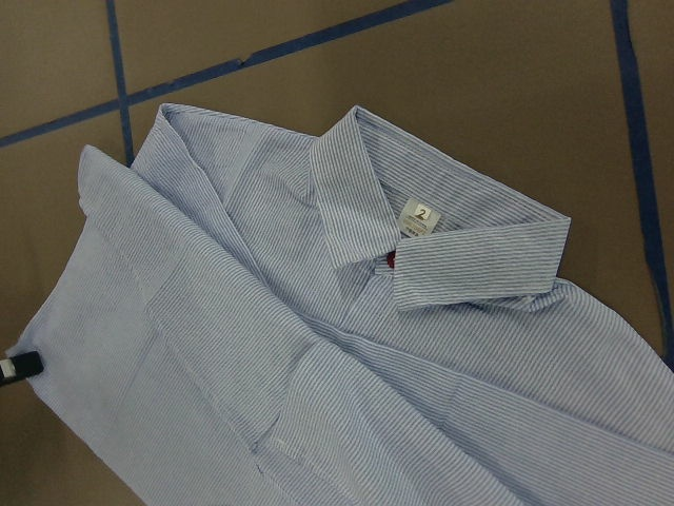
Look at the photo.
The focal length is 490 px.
Prompt: is the camera less than 770 millimetres away from the spot at pixel (316, 480)
Answer yes or no.
Response: Yes.

Prompt: Which lies at a shorter distance from the camera: the spot at pixel (351, 95) or the spot at pixel (97, 151)?
Response: spot at pixel (351, 95)

Prompt: From the viewpoint of this shot, is the spot at pixel (530, 388) under 230 millimetres away? Answer yes or no.
Response: No.

Prompt: So how far away from us is the spot at pixel (606, 316) in this picture? Measure in millimeters. No need to be exact. Leave out the unit.
Response: 291

Prompt: Please tell me the depth of the spot at pixel (476, 60) as seen from the camera. Measure in millimeters. No need to be exact. Leave out the unit.
Response: 321

Prompt: What is the distance between the camera and the spot at pixel (456, 210)? Measure in millimeters. No need to be exact. Leave out the unit.
Response: 329

